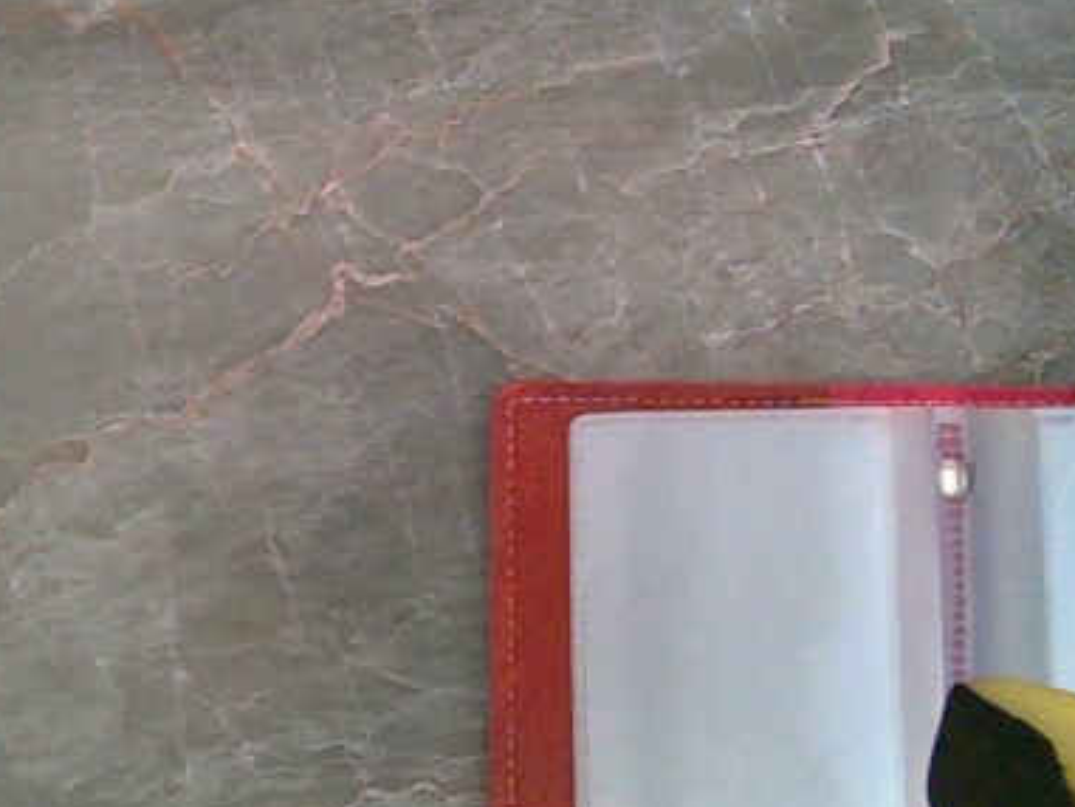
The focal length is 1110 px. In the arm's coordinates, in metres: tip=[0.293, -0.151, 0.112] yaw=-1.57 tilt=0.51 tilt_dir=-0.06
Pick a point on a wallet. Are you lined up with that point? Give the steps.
Wallet: pixel (754, 579)
Where the gripper would land: (400, 563)
Offset right in the image ≈ 0.062 m
Offset up in the image ≈ -0.003 m
Image right, in the arm's axes = (cos(yaw), sin(yaw)) = (cos(-1.57), sin(-1.57)) = (0.001, -1.000)
Image up, in the arm's axes = (-sin(yaw), cos(yaw)) = (1.000, 0.001)
Move = offset right · image right + offset up · image up = 0.062 · (0.001, -1.000) + (-0.003) · (1.000, 0.001) = (-0.003, -0.062) m
Target = tip + move = (0.293, -0.151) + (-0.003, -0.062) = (0.290, -0.213) m
Length of the move = √((-0.003)² + (-0.062)²) = 0.062 m
Lined up (within 0.02 m)? 0.062 ≥ 0.02, so no
